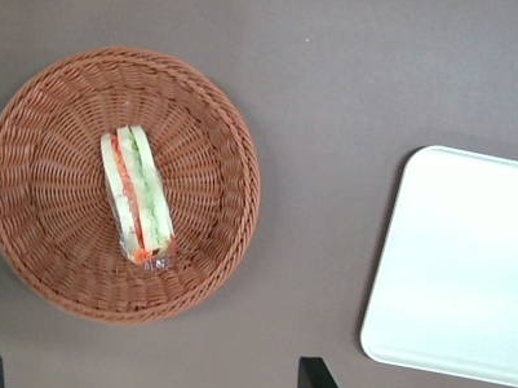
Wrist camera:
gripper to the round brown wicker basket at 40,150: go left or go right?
Left
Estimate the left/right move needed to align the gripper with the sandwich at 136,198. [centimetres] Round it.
4 centimetres to the left
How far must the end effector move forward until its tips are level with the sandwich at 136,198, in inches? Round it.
13 inches
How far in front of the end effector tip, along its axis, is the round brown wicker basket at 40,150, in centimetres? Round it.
42 centimetres
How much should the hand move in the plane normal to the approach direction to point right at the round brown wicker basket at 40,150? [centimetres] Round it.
16 centimetres to the left / 4 centimetres up
